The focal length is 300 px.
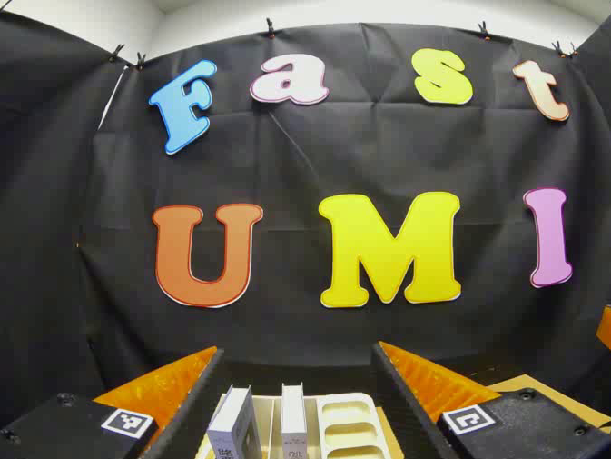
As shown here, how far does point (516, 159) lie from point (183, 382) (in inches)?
33.07

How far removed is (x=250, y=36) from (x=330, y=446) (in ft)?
3.862

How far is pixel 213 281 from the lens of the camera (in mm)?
634

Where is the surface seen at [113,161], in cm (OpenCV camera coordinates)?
(-54.1, -21.9, 66.2)

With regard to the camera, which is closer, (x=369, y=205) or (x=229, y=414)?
(x=229, y=414)

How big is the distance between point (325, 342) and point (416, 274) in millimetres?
266

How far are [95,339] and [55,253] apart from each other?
296 millimetres

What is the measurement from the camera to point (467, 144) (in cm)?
62.0

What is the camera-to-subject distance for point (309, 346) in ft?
1.973

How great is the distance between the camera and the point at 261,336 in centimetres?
61.0

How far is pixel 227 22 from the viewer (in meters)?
0.801

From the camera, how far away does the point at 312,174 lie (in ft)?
2.105

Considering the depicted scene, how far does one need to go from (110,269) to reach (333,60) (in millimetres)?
906

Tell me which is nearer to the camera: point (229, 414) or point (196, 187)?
point (229, 414)

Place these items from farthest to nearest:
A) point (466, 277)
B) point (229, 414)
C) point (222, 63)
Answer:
1. point (222, 63)
2. point (466, 277)
3. point (229, 414)

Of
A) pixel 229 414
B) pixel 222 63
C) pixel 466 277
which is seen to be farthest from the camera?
pixel 222 63

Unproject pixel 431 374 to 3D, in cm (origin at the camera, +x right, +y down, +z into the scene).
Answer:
(5.5, 7.1, 10.1)

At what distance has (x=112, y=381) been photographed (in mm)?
594

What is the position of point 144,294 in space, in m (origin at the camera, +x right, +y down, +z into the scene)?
(-0.407, 0.189, 0.631)

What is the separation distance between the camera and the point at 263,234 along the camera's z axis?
0.637 m

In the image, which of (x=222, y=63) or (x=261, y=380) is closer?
(x=261, y=380)

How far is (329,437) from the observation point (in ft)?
1.082

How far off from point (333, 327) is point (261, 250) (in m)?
0.255
